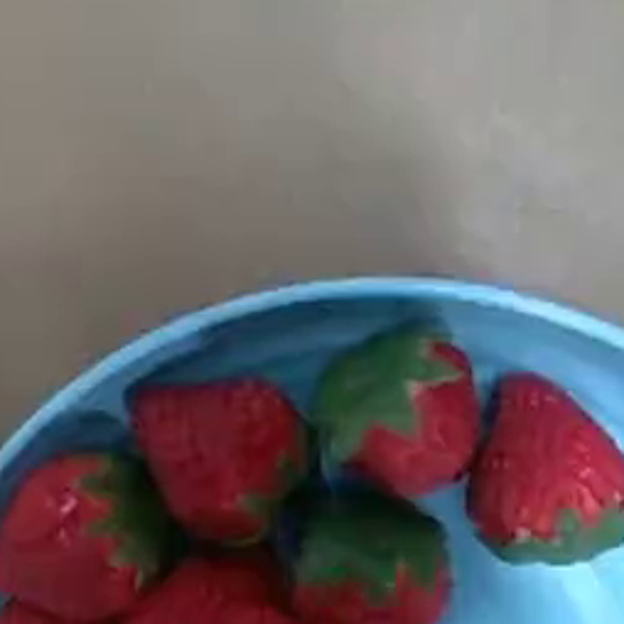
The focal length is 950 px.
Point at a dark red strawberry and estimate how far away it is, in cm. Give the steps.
Location: (553, 499)
Edges: (533, 560), (579, 408)
Size in pixels = √((579 - 533)² + (560 - 408)²) = 159 px
Real size ≈ 2.9 cm
Depth = focal length × real size / size in pixels = 950 × 2.9 / 159 = 17.3 cm
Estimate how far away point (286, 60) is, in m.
0.187
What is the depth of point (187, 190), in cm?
19.3
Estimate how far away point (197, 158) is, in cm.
19.2
